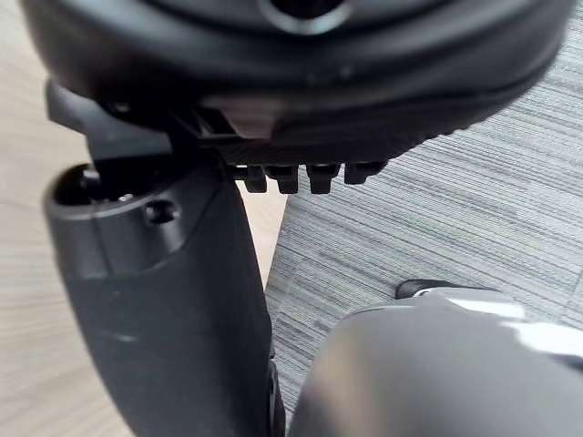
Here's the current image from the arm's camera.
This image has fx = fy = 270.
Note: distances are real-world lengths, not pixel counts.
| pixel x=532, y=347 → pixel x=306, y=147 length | 23 cm |
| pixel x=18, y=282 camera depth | 23 cm |
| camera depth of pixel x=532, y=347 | 19 cm |
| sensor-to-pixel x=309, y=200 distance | 62 cm |
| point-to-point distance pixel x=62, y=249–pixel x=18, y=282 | 26 cm |
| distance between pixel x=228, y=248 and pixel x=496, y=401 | 11 cm |
